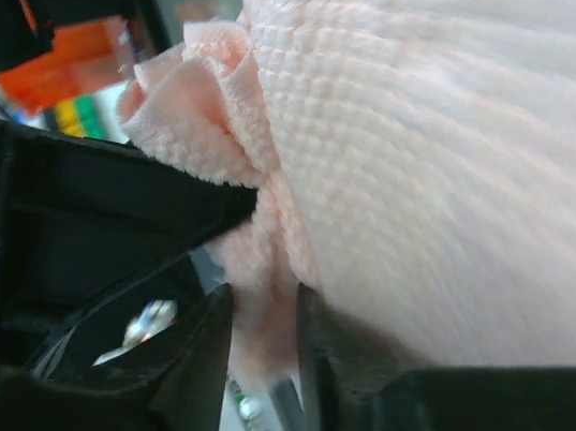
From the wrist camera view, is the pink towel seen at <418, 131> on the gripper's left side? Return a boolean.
False
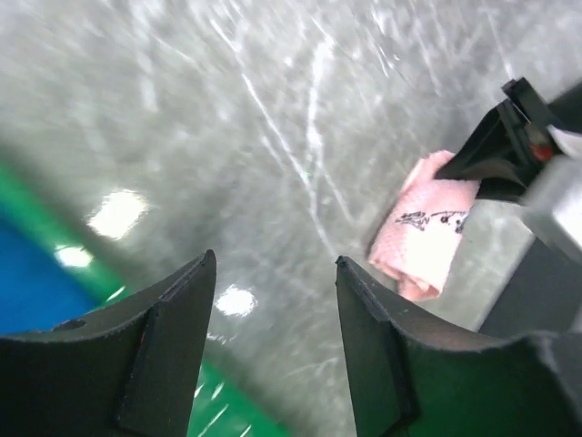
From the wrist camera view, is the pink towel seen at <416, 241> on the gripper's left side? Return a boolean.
False
